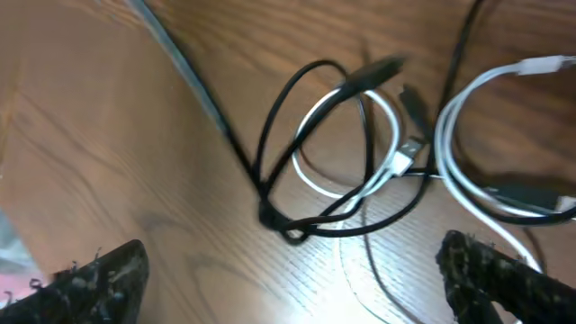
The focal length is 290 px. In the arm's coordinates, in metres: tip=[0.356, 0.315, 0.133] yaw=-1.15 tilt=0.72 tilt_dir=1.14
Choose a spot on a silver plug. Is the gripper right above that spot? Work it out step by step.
Silver plug: pixel (409, 148)
Where the gripper would land: (380, 223)
Offset right in the image ~ 0.022 m
Offset up in the image ~ 0.055 m
Image right, in the arm's axes = (cos(yaw), sin(yaw)) = (cos(-1.15), sin(-1.15)) = (0.408, -0.913)
Image up, in the arm's axes = (-sin(yaw), cos(yaw)) = (0.913, 0.408)
Move = offset right * image right + offset up * image up = 0.022 * (0.408, -0.913) + 0.055 * (0.913, 0.408) = (0.059, 0.002) m
Goal = tip + move = (0.356, 0.315) + (0.059, 0.002) = (0.415, 0.317) m
Length of the move = sqrt(0.059**2 + 0.002**2) = 0.059 m
Lined up (within 0.02 m)? 0.059 >= 0.02, so no
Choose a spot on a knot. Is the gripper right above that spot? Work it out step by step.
Knot: pixel (271, 214)
Where the gripper would land: (380, 223)
Offset right in the image ~ -0.097 m
Offset up in the image ~ 0.001 m
Image right, in the arm's axes = (cos(yaw), sin(yaw)) = (cos(-1.15), sin(-1.15)) = (0.408, -0.913)
Image up, in the arm's axes = (-sin(yaw), cos(yaw)) = (0.913, 0.408)
Move = offset right * image right + offset up * image up = -0.097 * (0.408, -0.913) + 0.001 * (0.913, 0.408) = (-0.039, 0.089) m
Goal = tip + move = (0.356, 0.315) + (-0.039, 0.089) = (0.317, 0.404) m
Length of the move = sqrt((-0.039)**2 + 0.089**2) = 0.097 m
Lined up (within 0.02 m)? 0.097 >= 0.02, so no
